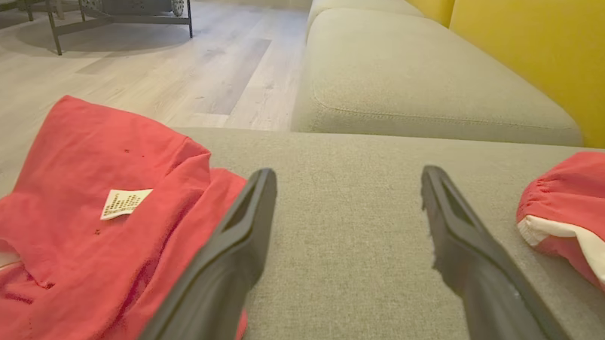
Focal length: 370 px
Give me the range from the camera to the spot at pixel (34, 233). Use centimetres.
Around 26.5 centimetres.
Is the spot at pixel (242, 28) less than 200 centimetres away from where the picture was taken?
No.
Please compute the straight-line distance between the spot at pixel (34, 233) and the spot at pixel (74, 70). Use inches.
Around 67.1 inches.
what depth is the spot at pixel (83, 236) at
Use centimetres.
Around 25.8 centimetres.
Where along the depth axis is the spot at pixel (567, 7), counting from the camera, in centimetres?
Around 76.5 centimetres.
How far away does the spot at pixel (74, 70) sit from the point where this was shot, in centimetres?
Around 168.4 centimetres.
